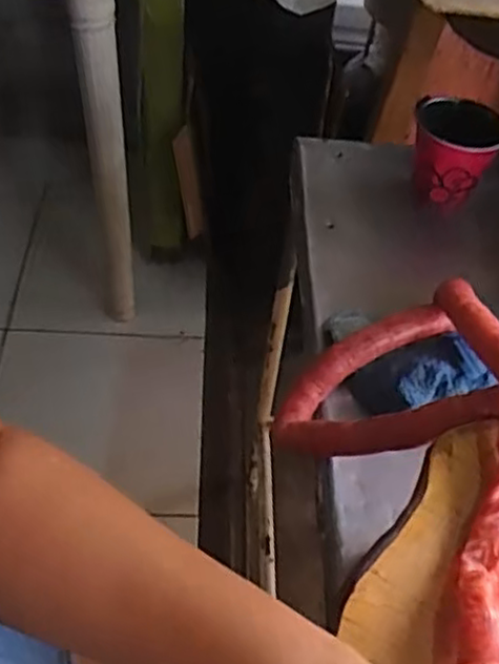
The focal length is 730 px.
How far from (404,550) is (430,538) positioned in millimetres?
17

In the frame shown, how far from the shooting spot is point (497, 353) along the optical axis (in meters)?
0.477

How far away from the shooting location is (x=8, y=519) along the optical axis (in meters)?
0.338

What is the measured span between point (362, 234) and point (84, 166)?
1.099 metres

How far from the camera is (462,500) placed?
1.406 ft

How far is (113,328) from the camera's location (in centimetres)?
145.4

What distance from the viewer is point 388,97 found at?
3.547 ft

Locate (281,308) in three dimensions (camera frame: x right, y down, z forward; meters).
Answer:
(0.041, -0.031, 0.967)

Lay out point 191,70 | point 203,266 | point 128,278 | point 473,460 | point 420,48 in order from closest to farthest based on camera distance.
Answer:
1. point 473,460
2. point 420,48
3. point 191,70
4. point 128,278
5. point 203,266

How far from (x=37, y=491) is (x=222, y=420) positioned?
3.683ft

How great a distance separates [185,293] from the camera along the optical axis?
1.553m

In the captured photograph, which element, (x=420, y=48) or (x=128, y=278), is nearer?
(x=420, y=48)

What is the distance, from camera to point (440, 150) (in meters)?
0.669

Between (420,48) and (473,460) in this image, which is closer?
(473,460)

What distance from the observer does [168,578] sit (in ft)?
1.060

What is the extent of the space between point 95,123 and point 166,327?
1.422 ft

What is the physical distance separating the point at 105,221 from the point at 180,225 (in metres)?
0.212

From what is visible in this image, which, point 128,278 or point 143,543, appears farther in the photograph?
point 128,278

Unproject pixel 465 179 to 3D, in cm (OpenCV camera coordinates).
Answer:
(20.5, -14.5, 69.9)

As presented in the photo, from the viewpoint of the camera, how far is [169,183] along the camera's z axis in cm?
146.2

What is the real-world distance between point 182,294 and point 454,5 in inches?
36.83

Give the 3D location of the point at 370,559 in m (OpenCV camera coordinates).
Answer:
(0.066, 0.124, 0.400)

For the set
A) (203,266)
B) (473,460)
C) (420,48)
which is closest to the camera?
(473,460)
